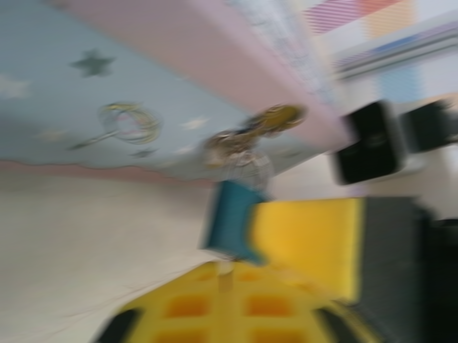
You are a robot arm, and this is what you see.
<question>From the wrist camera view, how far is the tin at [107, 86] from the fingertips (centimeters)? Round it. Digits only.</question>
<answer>7</answer>
